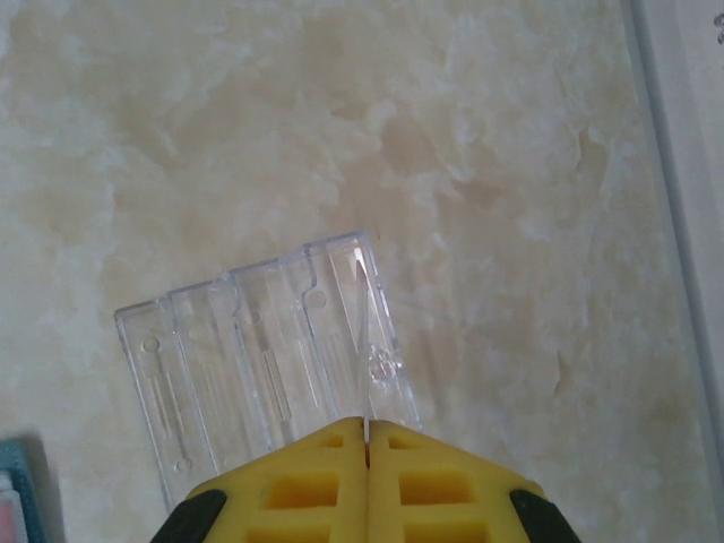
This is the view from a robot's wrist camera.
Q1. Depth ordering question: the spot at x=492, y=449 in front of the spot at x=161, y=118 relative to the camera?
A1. Nope.

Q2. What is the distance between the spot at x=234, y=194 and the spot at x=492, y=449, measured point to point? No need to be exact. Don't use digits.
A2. Two hundred fourteen millimetres.

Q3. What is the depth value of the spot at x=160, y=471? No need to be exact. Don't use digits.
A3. Two hundred fifteen millimetres.

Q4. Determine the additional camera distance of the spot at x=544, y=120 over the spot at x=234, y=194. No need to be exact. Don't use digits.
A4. Sixty-eight millimetres.

